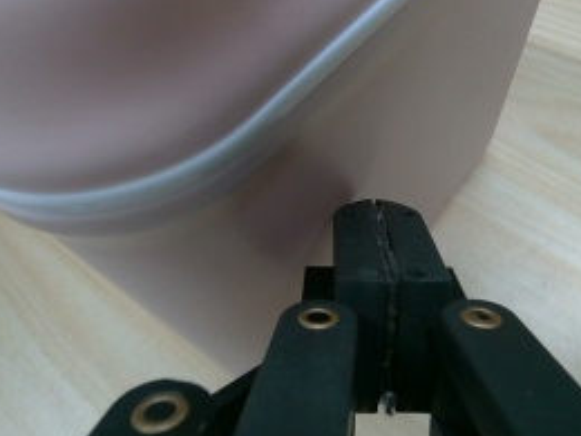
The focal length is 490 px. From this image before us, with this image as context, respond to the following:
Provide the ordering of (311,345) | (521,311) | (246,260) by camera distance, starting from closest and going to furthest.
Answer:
(311,345) → (246,260) → (521,311)

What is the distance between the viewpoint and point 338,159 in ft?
0.279

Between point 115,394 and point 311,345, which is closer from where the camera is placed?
point 311,345

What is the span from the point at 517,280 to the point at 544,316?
0.051 ft

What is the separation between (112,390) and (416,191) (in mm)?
125

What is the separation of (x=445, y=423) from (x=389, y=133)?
2.07 inches

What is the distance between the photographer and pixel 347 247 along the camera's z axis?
3.38 inches

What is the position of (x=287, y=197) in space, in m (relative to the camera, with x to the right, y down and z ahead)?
(0.000, -0.003, 0.081)

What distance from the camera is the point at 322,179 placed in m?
0.085

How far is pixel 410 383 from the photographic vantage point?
7.7cm

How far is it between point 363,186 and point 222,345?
0.191 ft

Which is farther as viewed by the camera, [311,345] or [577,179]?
[577,179]

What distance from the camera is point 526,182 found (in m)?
0.193

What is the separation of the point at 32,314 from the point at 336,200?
15.4 centimetres

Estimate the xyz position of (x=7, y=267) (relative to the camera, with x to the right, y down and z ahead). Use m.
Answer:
(-0.115, 0.020, 0.209)

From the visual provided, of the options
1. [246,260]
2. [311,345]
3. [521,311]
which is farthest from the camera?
[521,311]

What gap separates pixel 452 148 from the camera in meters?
0.158

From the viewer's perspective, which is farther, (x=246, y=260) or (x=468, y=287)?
(x=468, y=287)

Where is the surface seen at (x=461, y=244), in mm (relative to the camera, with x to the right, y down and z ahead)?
(66, 10, 184)

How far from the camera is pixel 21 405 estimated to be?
0.178 m

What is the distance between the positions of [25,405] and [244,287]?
5.08 inches

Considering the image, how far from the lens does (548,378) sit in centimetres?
5.6

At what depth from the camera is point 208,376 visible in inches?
6.80
